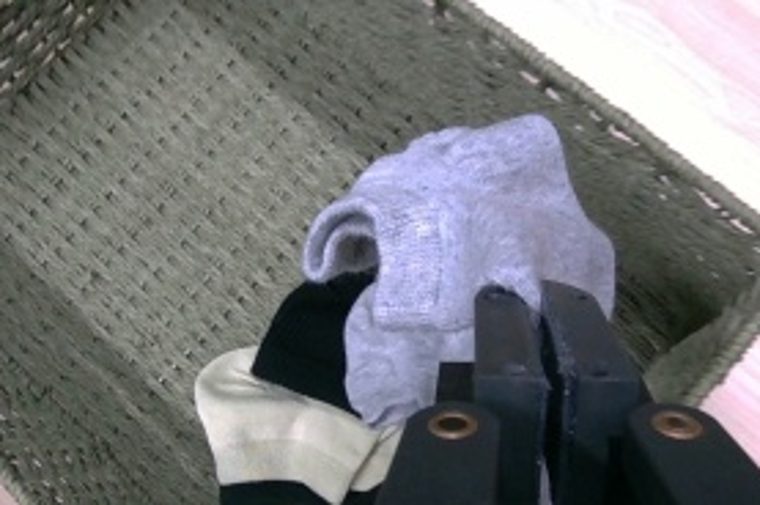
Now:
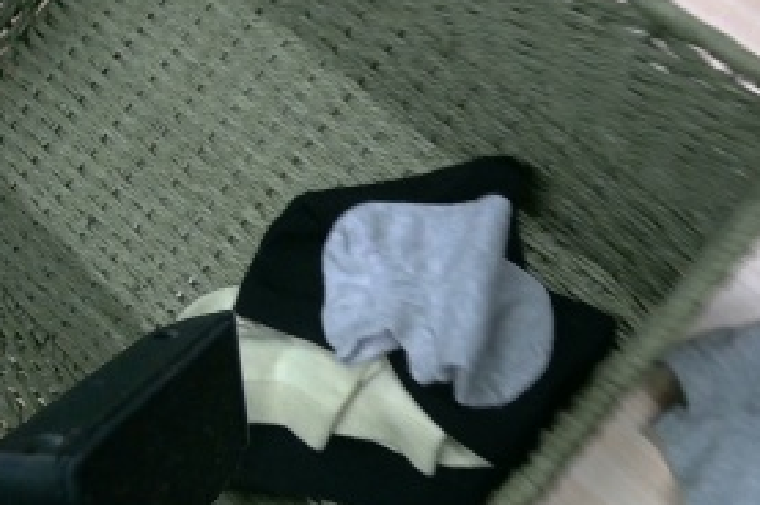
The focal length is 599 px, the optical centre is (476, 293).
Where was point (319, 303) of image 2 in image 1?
[342, 369]
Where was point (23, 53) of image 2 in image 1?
[23, 106]
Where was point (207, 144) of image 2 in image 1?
[217, 207]
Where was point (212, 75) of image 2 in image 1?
[223, 142]
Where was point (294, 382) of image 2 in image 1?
[313, 442]
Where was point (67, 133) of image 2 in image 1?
[69, 187]
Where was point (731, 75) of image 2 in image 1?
[721, 212]
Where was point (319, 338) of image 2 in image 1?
[341, 402]
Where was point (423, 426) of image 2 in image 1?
hidden
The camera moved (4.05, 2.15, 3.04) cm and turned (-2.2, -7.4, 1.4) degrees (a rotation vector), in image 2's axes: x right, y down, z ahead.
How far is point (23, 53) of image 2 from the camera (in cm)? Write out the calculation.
Match in image 1: (23, 106)
Lens distortion: small
Without the rotation = (23, 106) rotated by (2.2, 7.4, -1.4) degrees = (126, 107)
Disparity in x = 126 - 23 = 103 px
Pixels from centre = 126 - 476 = -350 px
Depth = (focal length * move right - pixels from centre * move ahead) / disparity = (599 * 4.05 - (-350) * 3.04) / 103 = (2425.95 - (-1064)) / 103 = 3489.95 / 103 = 33.9 cm
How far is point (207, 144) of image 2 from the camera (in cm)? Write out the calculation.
Match in image 1: (217, 207)
Lens distortion: small
Without the rotation = (217, 207) rotated by (2.2, 7.4, -1.4) degrees = (301, 193)
Disparity in x = 301 - 207 = 94 px
Pixels from centre = 301 - 476 = -175 px
Depth = (focal length * move right - pixels from centre * move ahead) / disparity = (599 * 4.05 - (-175) * 3.04) / 94 = (2425.95 - (-532)) / 94 = 2957.95 / 94 = 31.5 cm
